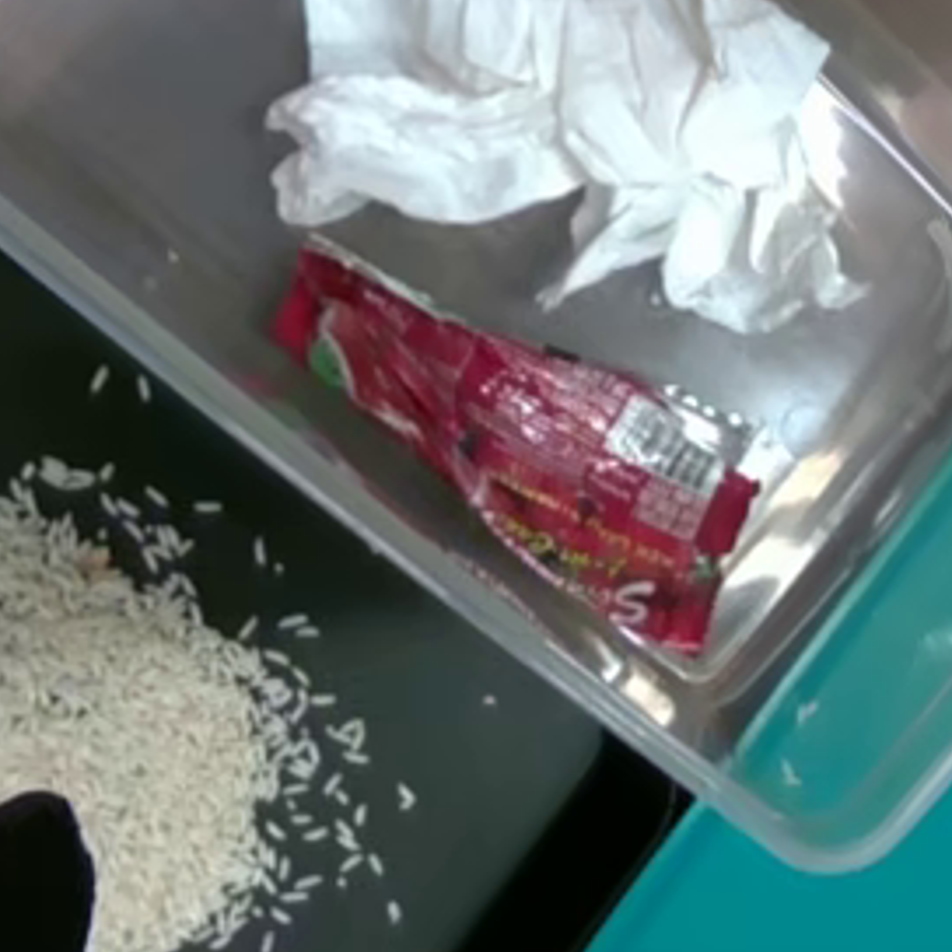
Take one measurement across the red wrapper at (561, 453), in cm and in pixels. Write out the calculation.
True size ≈ 13.1 cm
Edges: (297, 267), (718, 563)
Apparent size = √((718 − 297)² + (563 − 267)²) = 515 px
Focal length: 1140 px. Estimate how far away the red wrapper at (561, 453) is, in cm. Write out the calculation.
Distance = focal length × true size / apparent size = 1140 × 13.1 / 515 = 29.0 cm
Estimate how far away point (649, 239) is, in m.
0.287
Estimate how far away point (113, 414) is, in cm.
29.2
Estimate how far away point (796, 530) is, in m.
0.332
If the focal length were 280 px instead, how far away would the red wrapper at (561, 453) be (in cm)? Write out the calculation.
Distance = focal length × true size / apparent size = 280 × 13.1 / 515 = 7.1 cm
